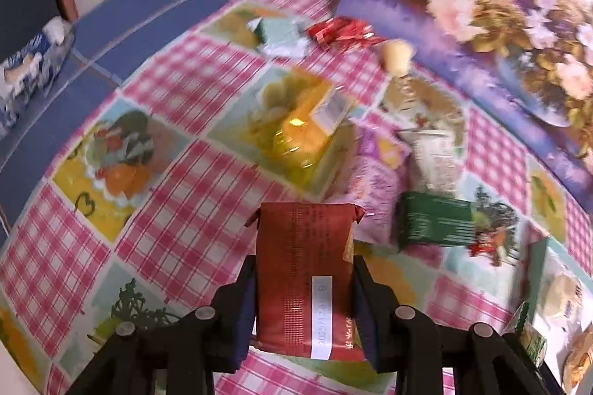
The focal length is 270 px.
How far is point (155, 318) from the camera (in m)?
0.16
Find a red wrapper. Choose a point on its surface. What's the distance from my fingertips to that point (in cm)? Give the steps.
Where the fingertips would meet: at (301, 264), depth: about 13.1 cm
Red wrapper: at (303, 241), depth: about 10.6 cm
Ahead = object depth - fingertip depth = 10.6 - 13.1 = -2.5 cm
Right of the fingertips: about 0.1 cm
Down from the fingertips: about -1.6 cm
Straight-line distance = sqrt(ahead^2 + right^2 + down^2) = sqrt((-2.5)^2 + 0.1^2 + (-1.6)^2) = 3.0 cm
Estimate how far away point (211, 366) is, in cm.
6.2
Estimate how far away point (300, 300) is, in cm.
10.0
